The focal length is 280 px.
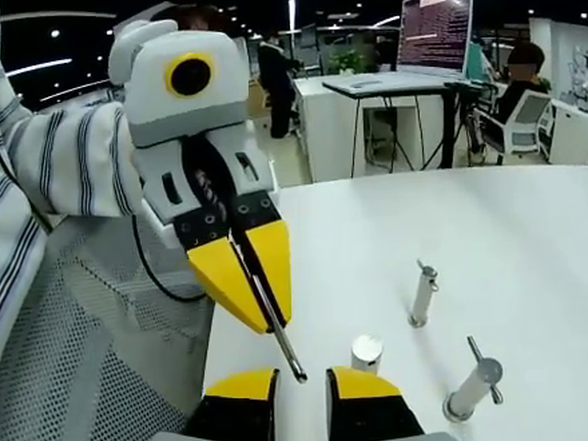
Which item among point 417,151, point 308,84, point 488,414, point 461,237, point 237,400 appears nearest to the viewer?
point 237,400

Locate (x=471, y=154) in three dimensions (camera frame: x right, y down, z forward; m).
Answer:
(1.530, -0.604, 2.073)

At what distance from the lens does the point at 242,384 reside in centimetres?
8.7

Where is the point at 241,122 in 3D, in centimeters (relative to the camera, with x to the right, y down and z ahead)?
(-3.4, -6.5, 17.8)

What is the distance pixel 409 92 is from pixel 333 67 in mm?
2724

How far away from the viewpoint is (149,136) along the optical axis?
0.15 meters

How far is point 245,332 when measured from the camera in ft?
0.84

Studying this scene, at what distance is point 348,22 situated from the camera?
447.8 centimetres

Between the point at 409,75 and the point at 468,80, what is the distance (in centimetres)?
17.7

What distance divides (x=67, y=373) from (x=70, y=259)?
0.11m

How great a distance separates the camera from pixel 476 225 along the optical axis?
1.143ft

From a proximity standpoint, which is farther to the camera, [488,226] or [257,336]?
[488,226]

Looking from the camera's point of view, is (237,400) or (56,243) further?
(56,243)

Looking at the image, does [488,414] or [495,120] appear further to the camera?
[495,120]

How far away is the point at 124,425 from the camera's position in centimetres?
15.1

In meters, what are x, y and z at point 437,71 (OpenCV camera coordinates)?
(0.320, -0.340, 0.513)

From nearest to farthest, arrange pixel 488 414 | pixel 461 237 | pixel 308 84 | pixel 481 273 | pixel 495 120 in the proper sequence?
pixel 488 414 → pixel 481 273 → pixel 461 237 → pixel 495 120 → pixel 308 84

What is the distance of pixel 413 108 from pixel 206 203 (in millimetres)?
2059

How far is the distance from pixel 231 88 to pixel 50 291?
0.22 metres

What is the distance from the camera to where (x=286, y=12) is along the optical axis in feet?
14.36

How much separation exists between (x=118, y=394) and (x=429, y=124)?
2162 millimetres

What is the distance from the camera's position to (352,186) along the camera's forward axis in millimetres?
489

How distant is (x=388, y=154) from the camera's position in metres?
2.47
